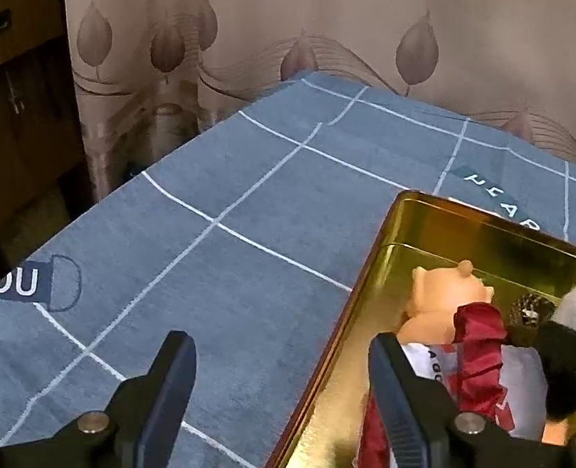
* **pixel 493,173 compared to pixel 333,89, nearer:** Pixel 493,173.
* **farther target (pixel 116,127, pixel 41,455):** Pixel 116,127.
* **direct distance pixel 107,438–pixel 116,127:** 24.0 inches.
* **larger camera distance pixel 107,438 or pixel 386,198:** Pixel 386,198.
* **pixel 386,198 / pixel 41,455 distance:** 11.8 inches.
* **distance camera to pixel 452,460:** 2.7 inches.
